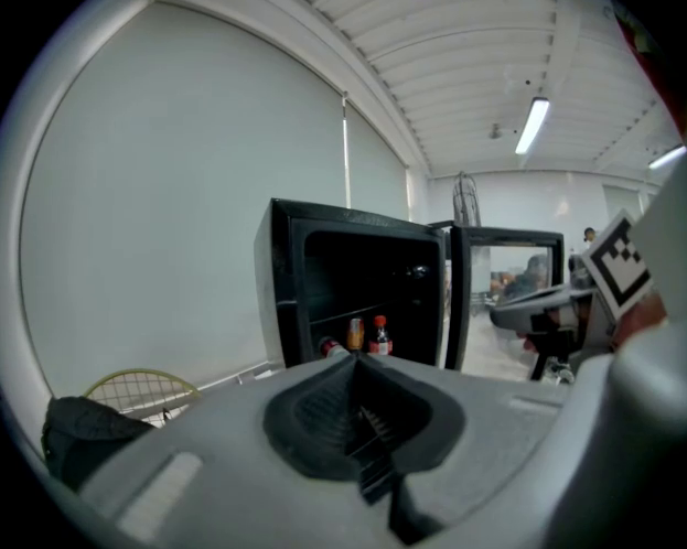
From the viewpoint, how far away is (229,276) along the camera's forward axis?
0.657 metres

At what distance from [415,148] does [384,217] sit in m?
2.806

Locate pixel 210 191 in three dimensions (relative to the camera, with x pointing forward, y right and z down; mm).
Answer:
(557, -564, -349)

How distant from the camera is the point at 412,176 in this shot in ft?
7.963

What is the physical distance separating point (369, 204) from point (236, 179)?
1.160 metres

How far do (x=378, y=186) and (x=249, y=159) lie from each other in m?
1.327

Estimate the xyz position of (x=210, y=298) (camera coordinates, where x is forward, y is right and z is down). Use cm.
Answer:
(59.3, -55.7, 9.8)

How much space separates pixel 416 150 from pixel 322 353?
3001mm

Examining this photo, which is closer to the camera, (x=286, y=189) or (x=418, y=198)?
(x=286, y=189)

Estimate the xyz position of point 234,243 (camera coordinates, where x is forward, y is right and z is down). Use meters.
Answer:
(0.664, -0.485, -0.139)

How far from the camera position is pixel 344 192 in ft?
3.995

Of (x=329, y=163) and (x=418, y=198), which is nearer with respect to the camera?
(x=329, y=163)

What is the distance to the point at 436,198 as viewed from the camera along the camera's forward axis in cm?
289.1

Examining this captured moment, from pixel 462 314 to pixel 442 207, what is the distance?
10.868 feet

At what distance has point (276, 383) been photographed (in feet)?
0.233

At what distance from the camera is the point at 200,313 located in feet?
1.832

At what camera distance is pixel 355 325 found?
1.828ft

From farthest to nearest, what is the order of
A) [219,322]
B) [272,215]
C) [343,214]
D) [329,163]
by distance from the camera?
[329,163]
[219,322]
[343,214]
[272,215]

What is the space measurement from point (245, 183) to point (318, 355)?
31.76 inches

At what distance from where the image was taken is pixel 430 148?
2221 mm

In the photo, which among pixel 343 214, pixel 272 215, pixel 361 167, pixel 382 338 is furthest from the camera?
pixel 361 167

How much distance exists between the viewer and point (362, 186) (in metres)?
1.386

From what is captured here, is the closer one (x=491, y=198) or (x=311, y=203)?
(x=311, y=203)
